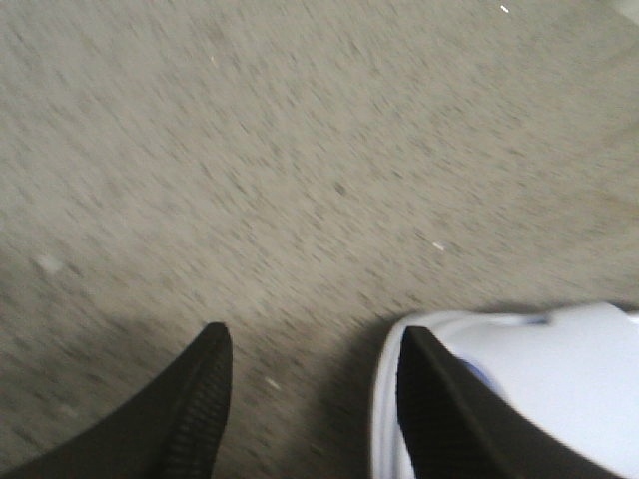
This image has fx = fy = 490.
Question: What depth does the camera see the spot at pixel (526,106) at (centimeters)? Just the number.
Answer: 33.9

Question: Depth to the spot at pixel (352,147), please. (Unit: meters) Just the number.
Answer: 0.233

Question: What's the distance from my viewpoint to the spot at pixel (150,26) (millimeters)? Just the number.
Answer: 197

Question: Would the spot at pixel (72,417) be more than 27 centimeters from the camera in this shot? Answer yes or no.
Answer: No.

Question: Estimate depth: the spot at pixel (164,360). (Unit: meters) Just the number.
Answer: 0.152

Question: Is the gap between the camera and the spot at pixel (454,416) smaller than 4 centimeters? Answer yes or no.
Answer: No.

